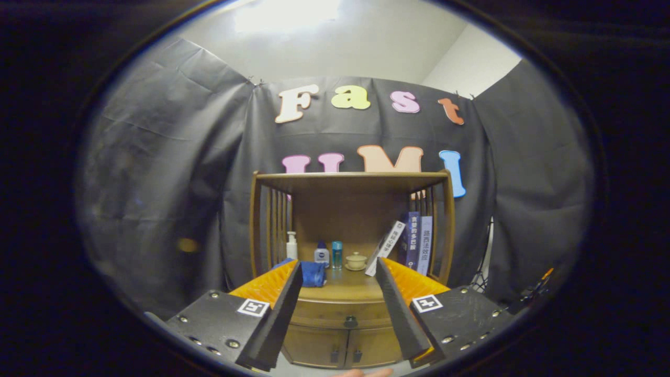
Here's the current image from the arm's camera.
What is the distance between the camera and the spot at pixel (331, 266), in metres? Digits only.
0.665
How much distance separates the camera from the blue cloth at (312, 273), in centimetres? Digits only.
46.5
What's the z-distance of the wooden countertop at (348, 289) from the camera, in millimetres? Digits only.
448
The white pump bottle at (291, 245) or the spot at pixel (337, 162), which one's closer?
white pump bottle at (291, 245)
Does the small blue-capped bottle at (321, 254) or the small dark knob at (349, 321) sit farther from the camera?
small blue-capped bottle
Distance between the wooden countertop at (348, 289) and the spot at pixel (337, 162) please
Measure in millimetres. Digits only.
631
